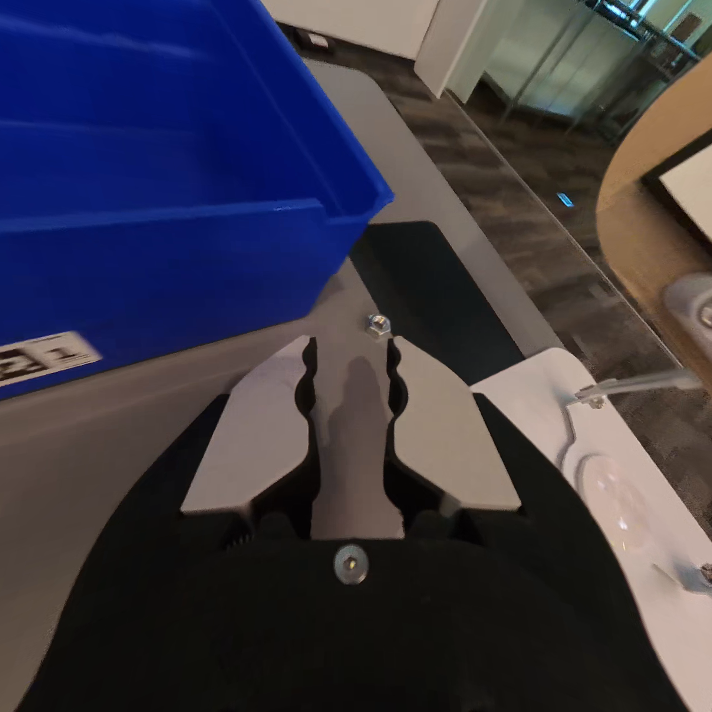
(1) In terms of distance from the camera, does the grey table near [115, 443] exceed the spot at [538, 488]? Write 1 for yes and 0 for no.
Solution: 1
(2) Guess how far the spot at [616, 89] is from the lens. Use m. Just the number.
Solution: 3.625
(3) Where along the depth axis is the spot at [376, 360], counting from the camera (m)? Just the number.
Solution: 0.209
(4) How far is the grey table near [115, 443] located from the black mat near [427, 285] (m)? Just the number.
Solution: 0.238
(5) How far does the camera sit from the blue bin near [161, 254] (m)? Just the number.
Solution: 0.092
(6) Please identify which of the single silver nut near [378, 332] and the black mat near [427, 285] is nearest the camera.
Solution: single silver nut
